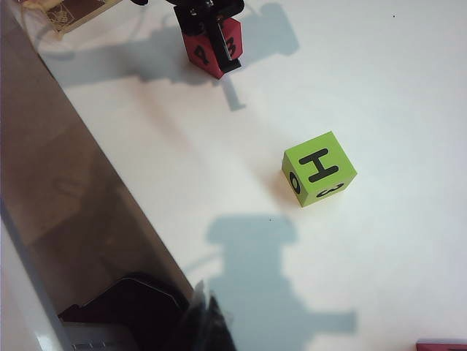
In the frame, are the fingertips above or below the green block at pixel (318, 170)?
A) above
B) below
B) below
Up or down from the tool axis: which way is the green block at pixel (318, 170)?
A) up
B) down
B) down
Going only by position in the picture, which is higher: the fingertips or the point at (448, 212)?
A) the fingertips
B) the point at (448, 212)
B) the point at (448, 212)
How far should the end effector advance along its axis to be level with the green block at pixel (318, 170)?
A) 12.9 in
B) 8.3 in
B) 8.3 in
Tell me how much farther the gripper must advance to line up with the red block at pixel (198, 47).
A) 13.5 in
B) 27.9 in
A) 13.5 in
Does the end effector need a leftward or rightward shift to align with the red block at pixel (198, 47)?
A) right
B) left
B) left
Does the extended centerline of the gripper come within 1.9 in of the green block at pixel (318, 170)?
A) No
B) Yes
A) No
